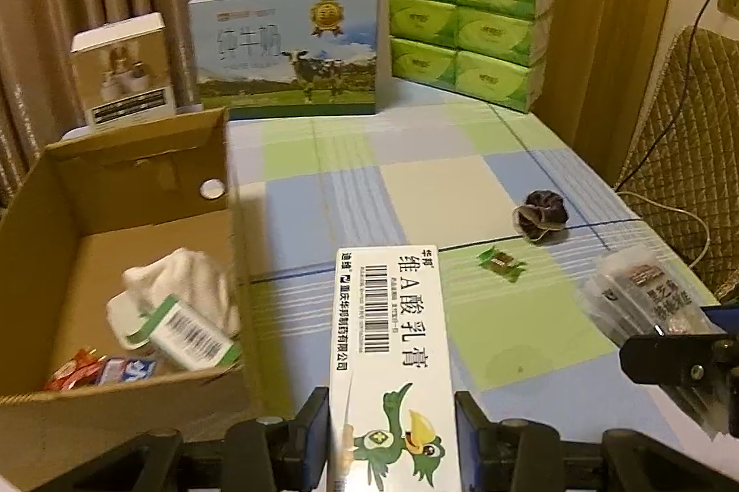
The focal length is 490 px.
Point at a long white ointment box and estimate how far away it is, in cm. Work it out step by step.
Position in the image: (391, 350)
Endpoints: (329, 389), (453, 389)
Span in pixels = 453 - 329 = 124 px
Actual span ≈ 3.7 cm
Distance from the camera = focal length × actual span / span in pixels = 490 × 3.7 / 124 = 14.6 cm
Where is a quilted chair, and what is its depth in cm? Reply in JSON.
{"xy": [727, 155], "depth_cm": 78.0}
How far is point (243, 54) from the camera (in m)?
0.64
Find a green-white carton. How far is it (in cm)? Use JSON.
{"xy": [191, 335], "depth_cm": 26.2}
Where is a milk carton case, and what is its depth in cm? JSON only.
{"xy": [287, 49], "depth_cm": 64.2}
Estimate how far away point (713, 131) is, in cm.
80.1
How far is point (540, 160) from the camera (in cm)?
66.0
